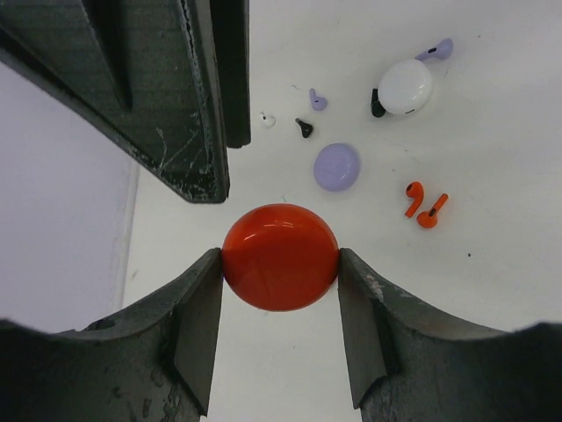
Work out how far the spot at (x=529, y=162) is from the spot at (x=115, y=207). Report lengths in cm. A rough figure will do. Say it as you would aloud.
Sixty-four centimetres

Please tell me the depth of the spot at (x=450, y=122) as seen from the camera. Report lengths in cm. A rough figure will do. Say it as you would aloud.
Twenty-nine centimetres

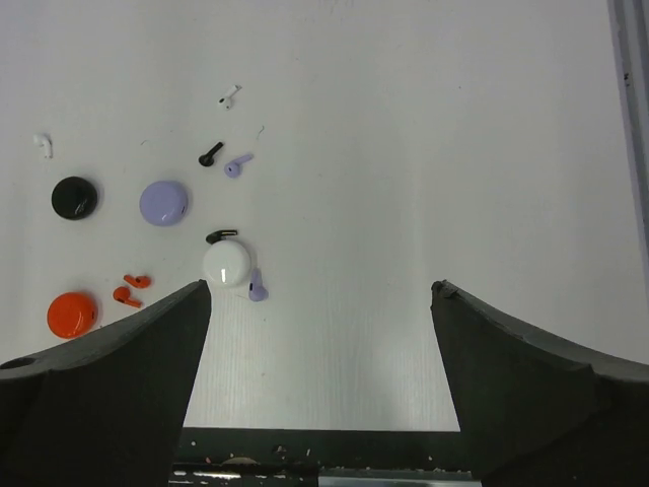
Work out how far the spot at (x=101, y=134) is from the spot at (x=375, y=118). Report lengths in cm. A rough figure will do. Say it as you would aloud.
Thirty-one centimetres

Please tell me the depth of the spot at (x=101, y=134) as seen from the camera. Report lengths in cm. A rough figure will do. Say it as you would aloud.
Forty-five centimetres

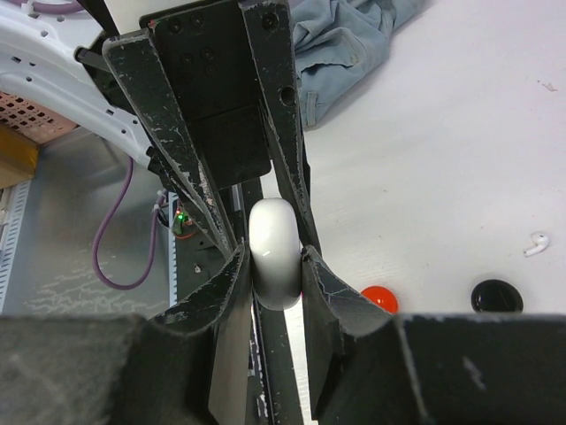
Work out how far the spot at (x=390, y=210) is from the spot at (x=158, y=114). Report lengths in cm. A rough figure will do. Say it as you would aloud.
Thirty-seven centimetres

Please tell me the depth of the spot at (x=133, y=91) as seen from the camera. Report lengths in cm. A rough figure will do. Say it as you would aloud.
Fifteen centimetres

